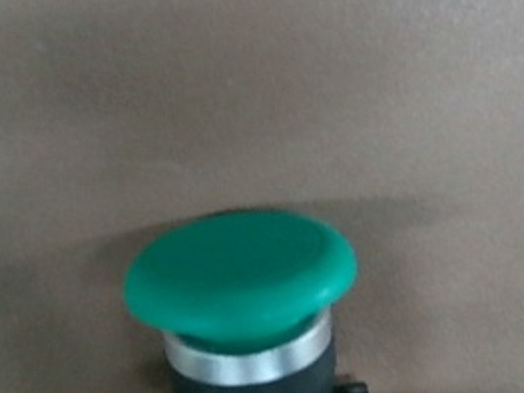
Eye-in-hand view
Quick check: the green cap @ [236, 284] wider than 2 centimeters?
Yes.

